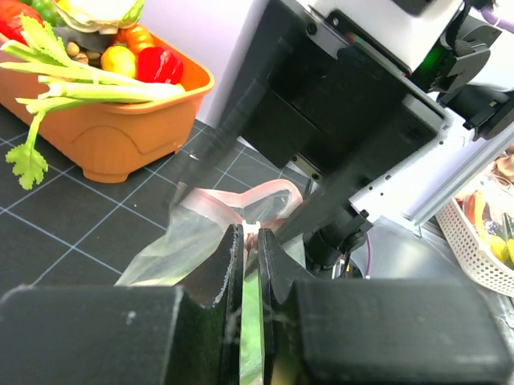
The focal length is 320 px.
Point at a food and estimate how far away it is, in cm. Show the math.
Location: (138, 39)
Opposite edges: (130, 49), (142, 26)
Size in pixels = sqrt((142 - 130)^2 + (49 - 26)^2) = 26 px
True size: about 5.2 cm
Depth = focal length * true size / size in pixels = 320 * 5.2 / 26 = 64.0 cm
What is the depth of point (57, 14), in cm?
53.3
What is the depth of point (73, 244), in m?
0.436
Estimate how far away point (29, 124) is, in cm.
53.0
